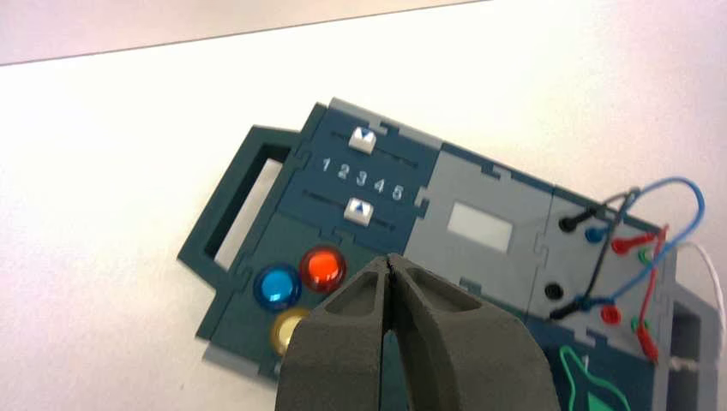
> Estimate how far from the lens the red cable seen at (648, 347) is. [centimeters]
24.8 cm
